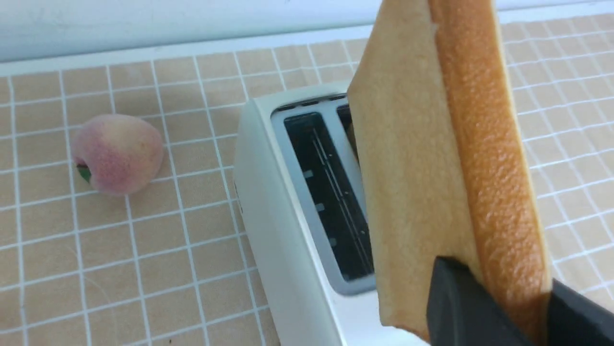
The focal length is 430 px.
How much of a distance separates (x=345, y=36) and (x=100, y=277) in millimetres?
421

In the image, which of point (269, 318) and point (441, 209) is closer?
point (441, 209)

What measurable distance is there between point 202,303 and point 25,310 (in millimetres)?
143

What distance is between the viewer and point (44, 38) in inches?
18.41

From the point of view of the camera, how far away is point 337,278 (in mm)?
254

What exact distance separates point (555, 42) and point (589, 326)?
0.688 meters

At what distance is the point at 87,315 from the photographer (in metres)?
0.371

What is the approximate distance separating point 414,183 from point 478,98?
37mm

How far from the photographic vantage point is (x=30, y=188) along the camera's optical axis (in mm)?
402

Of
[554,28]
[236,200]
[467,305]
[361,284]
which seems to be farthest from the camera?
[554,28]

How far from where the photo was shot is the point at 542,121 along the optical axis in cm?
56.9

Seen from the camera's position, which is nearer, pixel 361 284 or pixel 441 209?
pixel 441 209

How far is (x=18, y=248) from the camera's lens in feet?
1.246

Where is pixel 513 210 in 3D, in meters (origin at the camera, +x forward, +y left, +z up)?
(0.093, -0.043, -0.007)

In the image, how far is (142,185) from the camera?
40.8cm

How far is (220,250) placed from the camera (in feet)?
1.367

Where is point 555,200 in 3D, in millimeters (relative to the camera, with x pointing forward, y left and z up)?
(512, -288, -26)

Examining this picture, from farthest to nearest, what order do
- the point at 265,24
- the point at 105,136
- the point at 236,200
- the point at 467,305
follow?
1. the point at 265,24
2. the point at 236,200
3. the point at 105,136
4. the point at 467,305

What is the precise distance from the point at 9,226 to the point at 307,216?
0.292 metres

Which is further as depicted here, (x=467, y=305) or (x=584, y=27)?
(x=584, y=27)

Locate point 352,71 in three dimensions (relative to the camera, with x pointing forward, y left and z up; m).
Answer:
(0.567, -0.056, 0.140)

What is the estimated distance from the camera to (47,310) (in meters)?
0.366

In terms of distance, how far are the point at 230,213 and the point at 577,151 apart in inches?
17.54
